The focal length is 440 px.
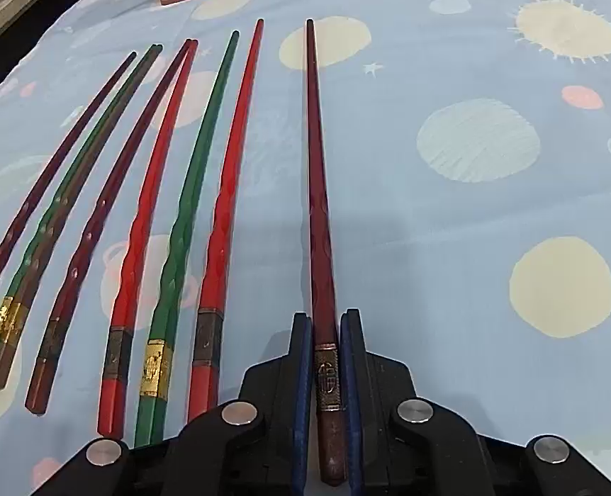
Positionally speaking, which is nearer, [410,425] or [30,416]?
[410,425]

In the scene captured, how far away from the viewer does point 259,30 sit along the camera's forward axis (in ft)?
0.81

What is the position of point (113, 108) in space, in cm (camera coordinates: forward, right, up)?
(24.2, -11.9, 8.4)

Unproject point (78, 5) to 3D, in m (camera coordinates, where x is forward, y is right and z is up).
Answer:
(0.437, -0.292, 0.298)

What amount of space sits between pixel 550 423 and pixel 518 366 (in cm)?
2.0

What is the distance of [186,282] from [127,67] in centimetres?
20.1

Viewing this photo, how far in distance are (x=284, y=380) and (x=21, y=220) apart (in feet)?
0.66

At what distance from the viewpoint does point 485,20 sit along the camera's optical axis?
20.6cm

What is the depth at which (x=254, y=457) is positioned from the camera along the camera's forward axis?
0.223 ft

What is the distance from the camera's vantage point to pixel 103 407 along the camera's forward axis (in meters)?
0.13

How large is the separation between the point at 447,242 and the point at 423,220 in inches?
0.48

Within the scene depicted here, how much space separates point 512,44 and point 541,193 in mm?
100

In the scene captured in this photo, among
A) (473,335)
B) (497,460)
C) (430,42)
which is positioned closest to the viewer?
(497,460)

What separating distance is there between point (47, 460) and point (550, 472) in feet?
0.52

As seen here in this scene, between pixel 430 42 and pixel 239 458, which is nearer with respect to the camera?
pixel 239 458

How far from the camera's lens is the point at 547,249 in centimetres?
12.8

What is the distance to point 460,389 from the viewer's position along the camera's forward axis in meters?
0.11

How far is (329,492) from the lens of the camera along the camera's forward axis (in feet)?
0.35

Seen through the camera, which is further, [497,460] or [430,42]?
[430,42]

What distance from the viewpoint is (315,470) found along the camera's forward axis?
111 millimetres

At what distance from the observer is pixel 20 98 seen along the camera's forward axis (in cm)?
31.5

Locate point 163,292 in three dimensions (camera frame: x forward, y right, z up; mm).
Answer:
(154, -52, -16)

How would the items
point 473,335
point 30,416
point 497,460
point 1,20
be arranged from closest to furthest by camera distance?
point 497,460 → point 473,335 → point 30,416 → point 1,20
